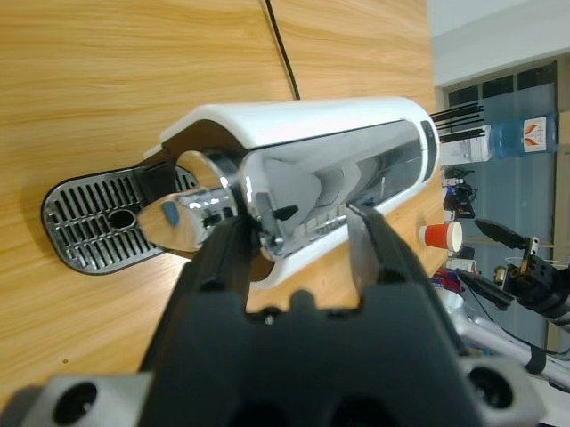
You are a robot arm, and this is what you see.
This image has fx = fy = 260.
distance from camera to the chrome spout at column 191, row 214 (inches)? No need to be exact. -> 5
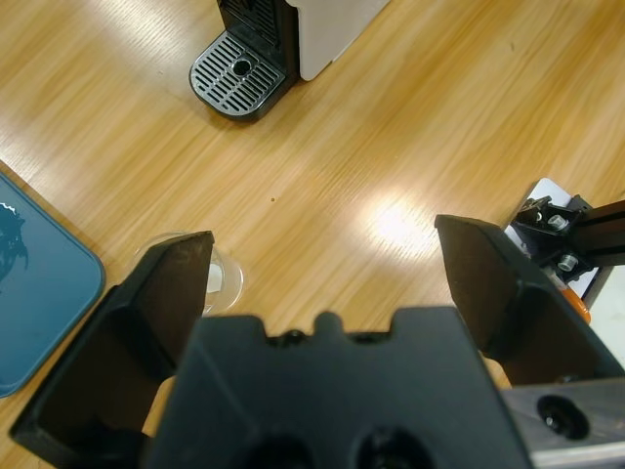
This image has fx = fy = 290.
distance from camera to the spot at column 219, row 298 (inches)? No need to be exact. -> 12
